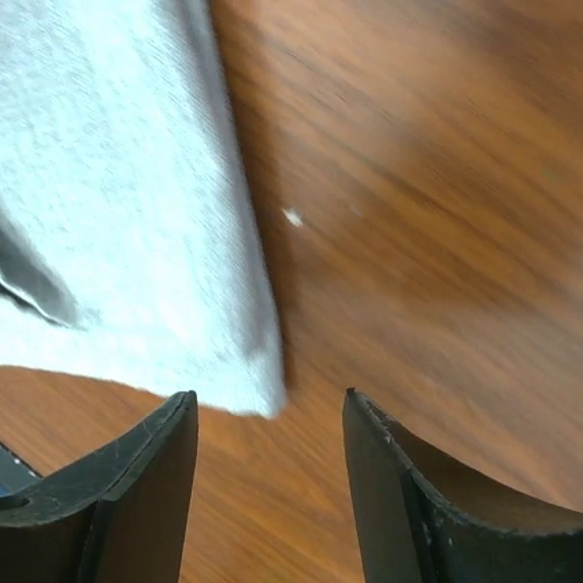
Q1. Could you estimate how far the cloth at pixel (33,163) is from the camera? (in cm) Return JSON.
A1. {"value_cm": 20.6}

Q2. What lateral offset do the fingertips have to make up to be aligned with the cloth? (in cm) Return JSON. Positive means left.
A2. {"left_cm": 9.1}

